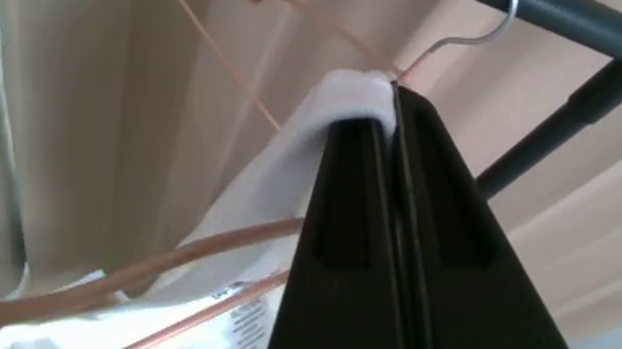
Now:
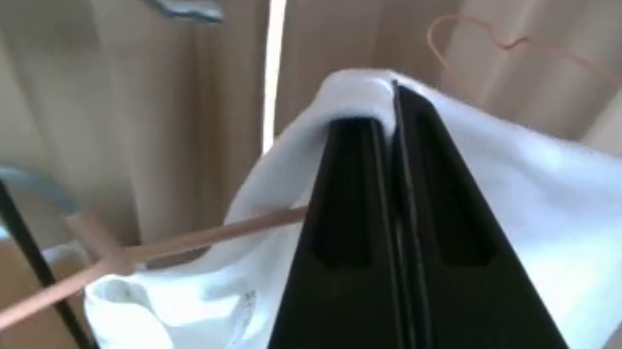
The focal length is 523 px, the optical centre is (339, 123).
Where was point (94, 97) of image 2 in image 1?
out of view
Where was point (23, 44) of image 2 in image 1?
out of view
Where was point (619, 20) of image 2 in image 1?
out of view
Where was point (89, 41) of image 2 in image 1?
out of view
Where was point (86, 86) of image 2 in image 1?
out of view
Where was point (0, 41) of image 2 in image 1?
out of view
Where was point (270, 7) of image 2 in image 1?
out of view
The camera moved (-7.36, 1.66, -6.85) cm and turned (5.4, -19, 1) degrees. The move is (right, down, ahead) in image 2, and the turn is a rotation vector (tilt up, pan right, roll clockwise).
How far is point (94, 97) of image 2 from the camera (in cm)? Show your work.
In image 1: out of view, so can't triangulate
Depth by eye: about 76.6 cm
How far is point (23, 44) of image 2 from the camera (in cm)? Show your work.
In image 1: out of view, so can't triangulate
Depth by eye: about 65.9 cm
